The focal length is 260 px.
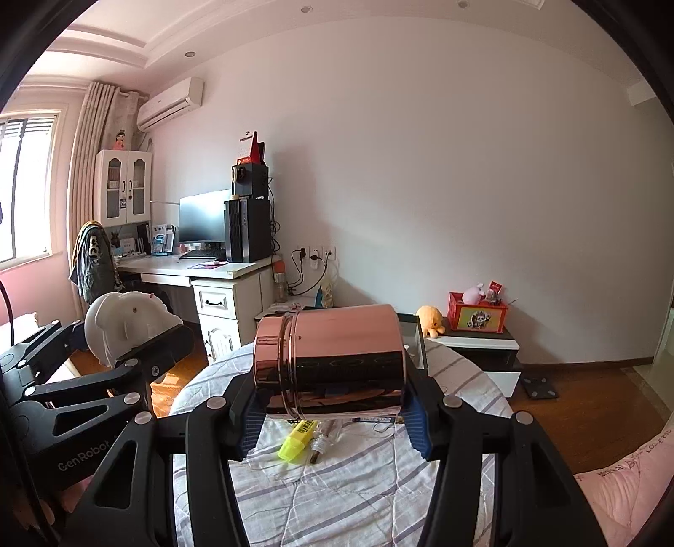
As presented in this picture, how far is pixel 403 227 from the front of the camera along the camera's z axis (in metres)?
1.476

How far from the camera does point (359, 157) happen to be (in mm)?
1440

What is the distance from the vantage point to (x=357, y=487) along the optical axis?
22.9 cm

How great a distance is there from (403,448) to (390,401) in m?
0.266

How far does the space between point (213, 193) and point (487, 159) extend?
1.796m

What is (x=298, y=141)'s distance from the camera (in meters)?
1.505

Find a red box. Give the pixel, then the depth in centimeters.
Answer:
[478, 318], 127.1 centimeters

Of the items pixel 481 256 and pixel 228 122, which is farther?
pixel 228 122

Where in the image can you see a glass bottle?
(322, 440)

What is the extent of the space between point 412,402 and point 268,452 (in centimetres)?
28.0

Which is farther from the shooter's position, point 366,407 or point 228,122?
point 228,122

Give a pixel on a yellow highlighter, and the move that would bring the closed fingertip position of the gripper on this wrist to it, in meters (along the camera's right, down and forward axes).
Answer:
(295, 442), offset (-0.046, 0.156, 0.152)

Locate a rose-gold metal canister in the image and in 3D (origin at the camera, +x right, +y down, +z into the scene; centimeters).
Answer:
(333, 358), at (0.1, 2.6, 9.3)

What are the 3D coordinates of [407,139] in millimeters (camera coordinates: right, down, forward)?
(460, -904, 1338)

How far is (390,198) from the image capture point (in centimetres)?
145.5

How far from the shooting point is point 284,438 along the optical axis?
1.005ft

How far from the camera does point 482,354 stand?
119.9 cm

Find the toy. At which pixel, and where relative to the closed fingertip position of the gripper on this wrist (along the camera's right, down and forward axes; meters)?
[122, 324], offset (-0.106, -0.018, -0.031)

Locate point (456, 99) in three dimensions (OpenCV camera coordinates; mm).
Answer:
(785, -1199, 1177)

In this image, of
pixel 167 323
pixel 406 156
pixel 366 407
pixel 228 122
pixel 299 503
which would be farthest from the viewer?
pixel 228 122

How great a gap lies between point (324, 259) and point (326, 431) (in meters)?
1.397

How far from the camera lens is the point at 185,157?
5.783 ft

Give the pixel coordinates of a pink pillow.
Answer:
(624, 497)
